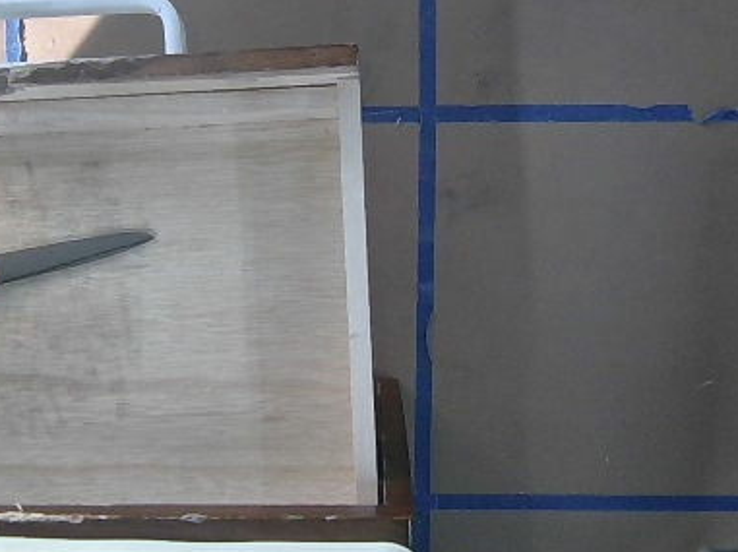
(1) What distance separates the point at [686, 136] from the camera? Give it in millimetres. Roughly is fine. Digits only.
Solution: 526
(2) From the point at [198, 529], how far is the point at [686, 136]? Give it in millimetres. Roughly is fine. Digits only.
Solution: 356
(3) How far is the point at [642, 541] from me, looking through this camera? Give it in millimetres. Roughly is fine. Digits only.
Solution: 564
